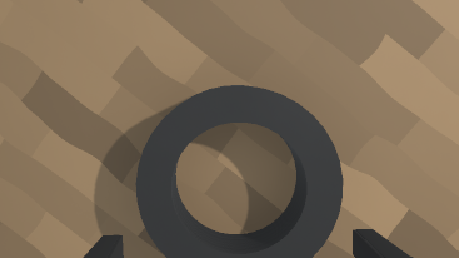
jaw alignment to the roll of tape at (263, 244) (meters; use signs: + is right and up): (+0.023, -0.038)
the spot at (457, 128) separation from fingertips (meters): 0.170
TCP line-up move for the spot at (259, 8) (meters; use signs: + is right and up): (+0.021, +0.100)
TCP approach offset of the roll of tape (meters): 0.073
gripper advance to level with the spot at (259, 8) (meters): 0.091
